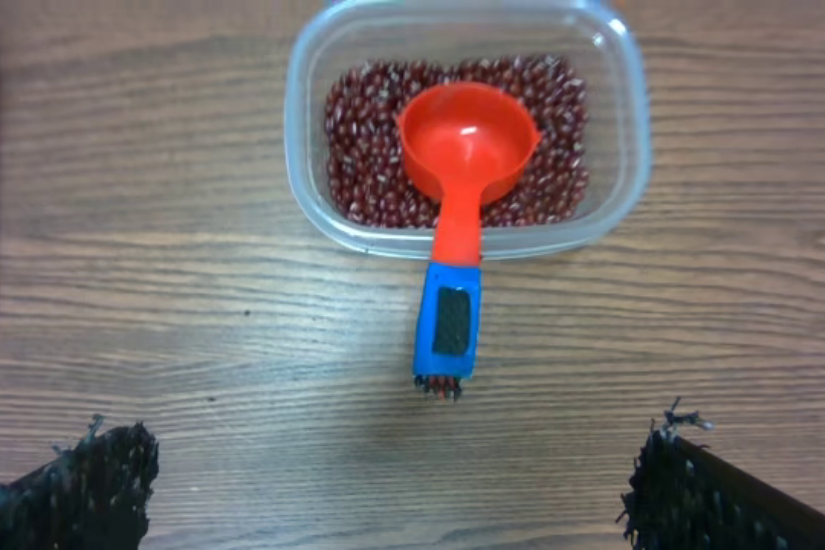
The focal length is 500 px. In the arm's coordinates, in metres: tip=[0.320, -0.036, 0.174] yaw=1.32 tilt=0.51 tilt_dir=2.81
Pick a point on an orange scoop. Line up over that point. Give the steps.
Orange scoop: pixel (471, 138)
Spot straight below the gripper: (387, 360)
Gap right in the picture ≈ 0.043 m
Gap up in the picture ≈ 0.118 m
Picture right, in the arm's axes = (cos(yaw), sin(yaw)) = (cos(1.32), sin(1.32)) = (0.248, 0.969)
Picture up, in the arm's axes = (-sin(yaw), cos(yaw)) = (-0.969, 0.248)
Move = gap right × picture right + gap up × picture up = 0.043 × (0.248, 0.969) + 0.118 × (-0.969, 0.248) = (-0.104, 0.071) m
New position = tip + move = (0.320, -0.036) + (-0.104, 0.071) = (0.216, 0.035) m
Length of the move = √((-0.104)² + 0.071²) = 0.126 m
Lined up before moving (within 0.02 m)? 0.126 ≥ 0.02, so no
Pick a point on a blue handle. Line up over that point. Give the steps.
Blue handle: pixel (446, 330)
Spot straight below the gripper: (387, 360)
Gap right in the picture ≈ 0.020 m
Gap up in the picture ≈ 0.021 m
Picture right, in the arm's axes = (cos(yaw), sin(yaw)) = (cos(1.32), sin(1.32)) = (0.248, 0.969)
Picture up, in the arm's axes = (-sin(yaw), cos(yaw)) = (-0.969, 0.248)
Move = gap right × picture right + gap up × picture up = 0.020 × (0.248, 0.969) + 0.021 × (-0.969, 0.248) = (-0.015, 0.025) m
New position = tip + move = (0.320, -0.036) + (-0.015, 0.025) = (0.305, -0.011) m
Length of the move = √((-0.015)² + 0.025²) = 0.029 m
Lined up before moving (within 0.02 m)? 0.029 ≥ 0.02, so no
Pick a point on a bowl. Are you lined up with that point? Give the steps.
Bowl: pixel (443, 31)
Spot straight below the gripper: (387, 360)
Gap right in the picture ≈ 0.025 m
Gap up in the picture ≈ 0.160 m
Picture right, in the arm's axes = (cos(yaw), sin(yaw)) = (cos(1.32), sin(1.32)) = (0.248, 0.969)
Picture up, in the arm's axes = (-sin(yaw), cos(yaw)) = (-0.969, 0.248)
Move = gap right × picture right + gap up × picture up = 0.025 × (0.248, 0.969) + 0.160 × (-0.969, 0.248) = (-0.149, 0.064) m
New position = tip + move = (0.320, -0.036) + (-0.149, 0.064) = (0.171, 0.028) m
Length of the move = √((-0.149)² + 0.064²) = 0.162 m
Lined up (within 0.02 m)? 0.162 ≥ 0.02, so no
